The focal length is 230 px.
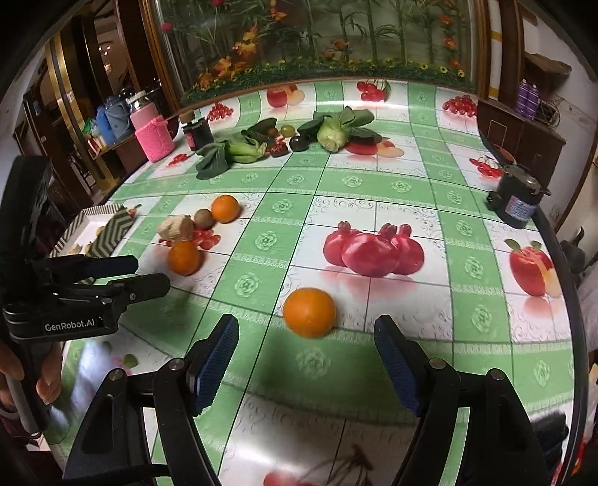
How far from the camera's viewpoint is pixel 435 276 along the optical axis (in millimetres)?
165

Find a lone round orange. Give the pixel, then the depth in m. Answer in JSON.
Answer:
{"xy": [309, 312], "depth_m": 0.134}

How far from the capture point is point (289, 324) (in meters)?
0.14

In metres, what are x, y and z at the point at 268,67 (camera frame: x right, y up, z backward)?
(-0.200, 1.033, -0.923)

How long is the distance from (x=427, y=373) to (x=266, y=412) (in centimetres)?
10.3

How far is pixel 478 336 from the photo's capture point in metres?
0.13

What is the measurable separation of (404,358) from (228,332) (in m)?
0.08

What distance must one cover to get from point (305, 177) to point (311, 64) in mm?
1083

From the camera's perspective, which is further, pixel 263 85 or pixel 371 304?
pixel 263 85

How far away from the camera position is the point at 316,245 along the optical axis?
0.20 metres

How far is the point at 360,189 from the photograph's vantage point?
244mm

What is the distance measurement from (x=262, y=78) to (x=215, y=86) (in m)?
0.29

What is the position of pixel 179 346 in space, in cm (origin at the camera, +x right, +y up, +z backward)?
(-10.2, -7.2, -15.5)

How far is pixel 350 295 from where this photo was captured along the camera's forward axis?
167mm

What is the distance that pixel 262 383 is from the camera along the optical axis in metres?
0.13

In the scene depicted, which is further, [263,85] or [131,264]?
[263,85]

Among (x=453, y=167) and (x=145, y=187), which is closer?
(x=453, y=167)

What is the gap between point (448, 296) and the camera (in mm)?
152
